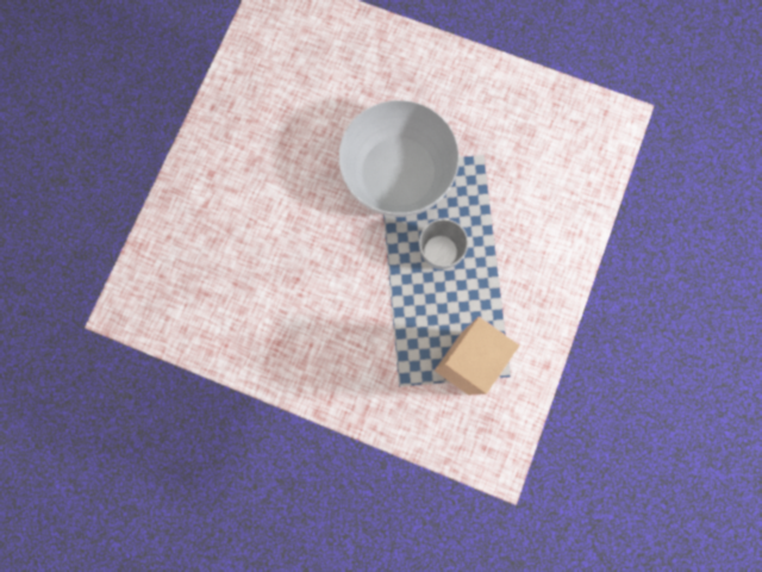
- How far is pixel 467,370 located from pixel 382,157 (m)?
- about 0.482 m
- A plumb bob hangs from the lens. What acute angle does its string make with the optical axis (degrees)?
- about 10°
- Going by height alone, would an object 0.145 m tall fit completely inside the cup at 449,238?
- nope
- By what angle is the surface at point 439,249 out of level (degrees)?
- about 0°
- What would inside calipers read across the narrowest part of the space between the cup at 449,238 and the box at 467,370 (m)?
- about 0.111 m
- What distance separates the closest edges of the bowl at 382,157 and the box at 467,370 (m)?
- about 0.220 m
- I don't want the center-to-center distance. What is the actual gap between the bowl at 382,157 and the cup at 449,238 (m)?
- about 0.026 m
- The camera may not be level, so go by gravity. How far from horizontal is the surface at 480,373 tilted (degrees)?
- about 0°
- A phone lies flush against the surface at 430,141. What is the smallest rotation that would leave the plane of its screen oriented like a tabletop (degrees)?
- about 49°
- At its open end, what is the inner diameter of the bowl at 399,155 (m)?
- about 0.213 m
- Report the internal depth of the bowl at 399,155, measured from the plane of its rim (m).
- about 0.079 m
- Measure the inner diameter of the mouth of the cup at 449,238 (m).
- about 0.082 m
